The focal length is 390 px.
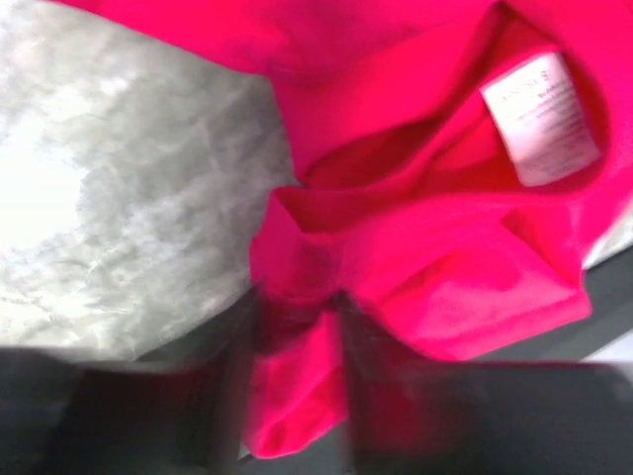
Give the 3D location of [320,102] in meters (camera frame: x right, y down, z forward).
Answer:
(0.002, -0.040, 0.112)

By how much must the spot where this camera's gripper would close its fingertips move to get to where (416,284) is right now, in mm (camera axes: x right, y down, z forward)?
(48, 1, 11)

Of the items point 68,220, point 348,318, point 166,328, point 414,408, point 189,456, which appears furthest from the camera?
point 166,328

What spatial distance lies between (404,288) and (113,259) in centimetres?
11.3

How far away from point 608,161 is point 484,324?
11.0 centimetres

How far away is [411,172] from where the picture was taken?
118 millimetres

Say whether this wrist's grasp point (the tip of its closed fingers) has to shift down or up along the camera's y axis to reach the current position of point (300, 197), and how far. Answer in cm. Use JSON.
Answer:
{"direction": "up", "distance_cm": 3.1}

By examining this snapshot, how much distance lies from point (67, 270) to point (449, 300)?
149 mm

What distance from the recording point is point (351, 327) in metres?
0.095

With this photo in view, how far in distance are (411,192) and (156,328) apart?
0.116m

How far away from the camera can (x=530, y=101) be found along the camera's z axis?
107 millimetres

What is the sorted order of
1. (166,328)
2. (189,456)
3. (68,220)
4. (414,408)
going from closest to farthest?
(414,408), (189,456), (68,220), (166,328)

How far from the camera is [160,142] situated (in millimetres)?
126

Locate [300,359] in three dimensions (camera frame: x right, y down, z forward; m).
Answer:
(-0.006, 0.046, 0.148)

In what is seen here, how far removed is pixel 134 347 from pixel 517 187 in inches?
6.17

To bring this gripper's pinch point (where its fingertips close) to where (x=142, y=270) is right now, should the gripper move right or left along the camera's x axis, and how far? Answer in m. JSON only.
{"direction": "left", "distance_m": 0.059}

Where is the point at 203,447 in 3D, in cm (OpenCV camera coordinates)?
(-1.9, 3.6, 6.7)

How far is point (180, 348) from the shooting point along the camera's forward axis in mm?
79

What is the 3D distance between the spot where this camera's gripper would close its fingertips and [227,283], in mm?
34

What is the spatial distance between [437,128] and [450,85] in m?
0.012

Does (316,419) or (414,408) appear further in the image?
(316,419)

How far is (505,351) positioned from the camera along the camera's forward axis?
10.84 inches

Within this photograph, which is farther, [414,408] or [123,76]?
[123,76]

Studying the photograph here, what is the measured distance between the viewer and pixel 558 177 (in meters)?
0.112

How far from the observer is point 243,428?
0.316ft

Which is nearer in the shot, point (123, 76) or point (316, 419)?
point (123, 76)

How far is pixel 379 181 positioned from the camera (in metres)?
0.118
